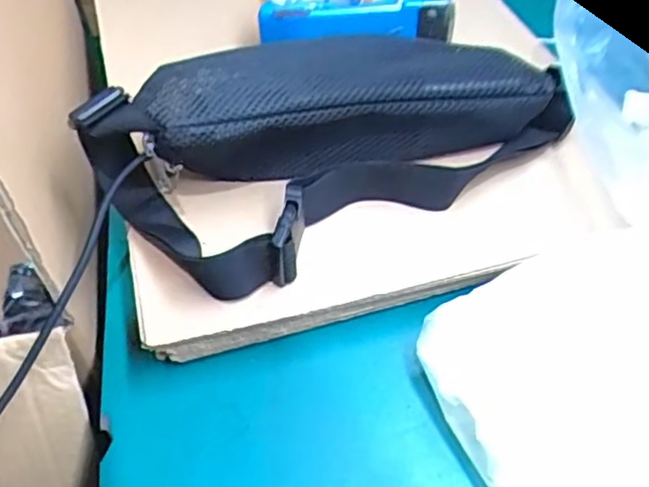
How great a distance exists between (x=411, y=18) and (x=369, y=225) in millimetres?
167

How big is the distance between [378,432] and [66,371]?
7.82 inches

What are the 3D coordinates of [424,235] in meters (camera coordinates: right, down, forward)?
(0.068, -0.005, 0.460)

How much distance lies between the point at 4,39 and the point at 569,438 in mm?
714

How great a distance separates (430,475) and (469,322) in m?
0.092

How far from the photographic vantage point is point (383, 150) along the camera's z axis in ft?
1.551

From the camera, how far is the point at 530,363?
43.4 cm

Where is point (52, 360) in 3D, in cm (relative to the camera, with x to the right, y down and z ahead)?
(-16.9, 7.3, 42.2)

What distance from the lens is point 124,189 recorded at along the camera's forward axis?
46.7 centimetres

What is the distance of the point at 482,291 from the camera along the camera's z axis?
1.337ft

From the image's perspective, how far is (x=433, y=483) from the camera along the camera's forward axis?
0.363 meters

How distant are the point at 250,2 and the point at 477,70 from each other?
36.7 cm

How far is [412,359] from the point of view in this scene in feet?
1.348

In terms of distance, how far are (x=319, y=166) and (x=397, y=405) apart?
17.2 cm

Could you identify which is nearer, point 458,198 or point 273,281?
point 273,281

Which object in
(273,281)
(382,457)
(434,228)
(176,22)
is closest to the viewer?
(382,457)

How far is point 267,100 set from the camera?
414mm

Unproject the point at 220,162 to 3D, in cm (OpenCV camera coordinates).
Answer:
(-6.8, -5.3, 44.7)

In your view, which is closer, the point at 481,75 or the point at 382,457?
the point at 382,457

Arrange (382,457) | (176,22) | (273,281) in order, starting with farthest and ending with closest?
1. (176,22)
2. (273,281)
3. (382,457)

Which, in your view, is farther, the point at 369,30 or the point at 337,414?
the point at 369,30

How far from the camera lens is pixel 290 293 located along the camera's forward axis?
42.9 centimetres

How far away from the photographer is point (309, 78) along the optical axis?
0.439m
